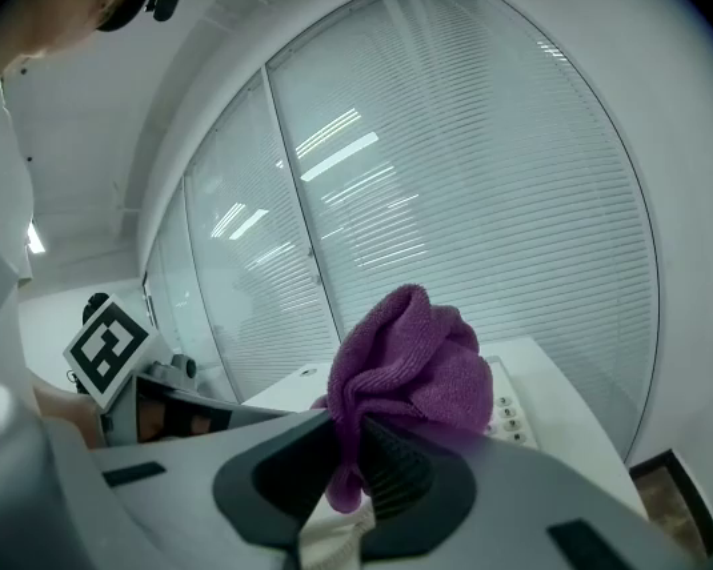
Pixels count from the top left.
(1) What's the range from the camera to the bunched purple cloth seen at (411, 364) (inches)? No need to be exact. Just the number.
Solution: 3
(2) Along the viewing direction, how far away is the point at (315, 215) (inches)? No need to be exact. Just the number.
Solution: 29
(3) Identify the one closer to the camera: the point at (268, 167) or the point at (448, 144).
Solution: point at (448, 144)
